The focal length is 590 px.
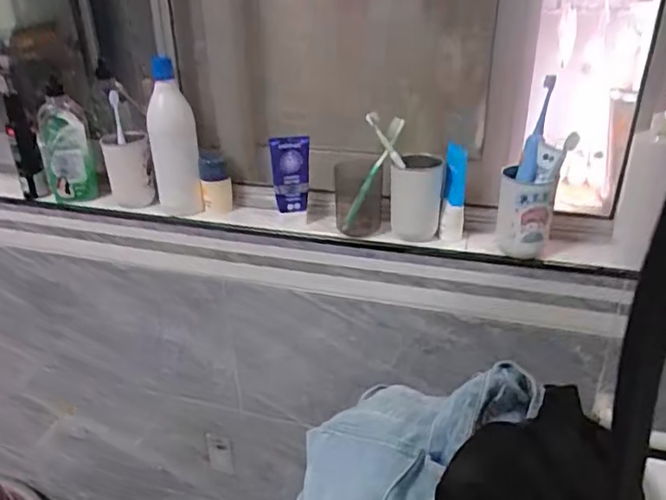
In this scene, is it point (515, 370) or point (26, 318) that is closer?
point (515, 370)

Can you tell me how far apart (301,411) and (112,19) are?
0.79 meters

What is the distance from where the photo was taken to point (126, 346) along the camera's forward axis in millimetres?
1216

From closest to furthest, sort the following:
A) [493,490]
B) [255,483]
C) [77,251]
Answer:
[493,490] → [77,251] → [255,483]

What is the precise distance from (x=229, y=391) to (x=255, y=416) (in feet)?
0.24

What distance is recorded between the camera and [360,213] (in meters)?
1.05

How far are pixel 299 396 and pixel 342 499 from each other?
46.1cm

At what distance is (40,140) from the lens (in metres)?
1.03

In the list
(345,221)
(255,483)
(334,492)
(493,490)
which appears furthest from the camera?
(255,483)

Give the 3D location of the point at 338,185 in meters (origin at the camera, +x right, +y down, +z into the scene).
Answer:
(0.010, -0.116, 1.062)

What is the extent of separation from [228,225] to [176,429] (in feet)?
1.79

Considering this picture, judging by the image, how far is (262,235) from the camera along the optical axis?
99.1cm

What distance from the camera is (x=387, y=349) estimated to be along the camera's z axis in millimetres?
1005

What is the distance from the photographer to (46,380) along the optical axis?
4.459ft

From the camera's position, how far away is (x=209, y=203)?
1.03 meters

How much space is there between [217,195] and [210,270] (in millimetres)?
137

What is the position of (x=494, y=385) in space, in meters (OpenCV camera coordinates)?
(0.190, 0.160, 0.694)

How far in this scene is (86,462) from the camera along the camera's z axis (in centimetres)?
145.2

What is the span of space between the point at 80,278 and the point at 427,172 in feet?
2.40

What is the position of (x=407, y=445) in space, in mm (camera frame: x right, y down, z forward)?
(86, 225, 677)

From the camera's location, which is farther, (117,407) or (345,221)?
(117,407)

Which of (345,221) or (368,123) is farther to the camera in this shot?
(345,221)

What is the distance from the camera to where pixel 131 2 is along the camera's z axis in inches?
37.46
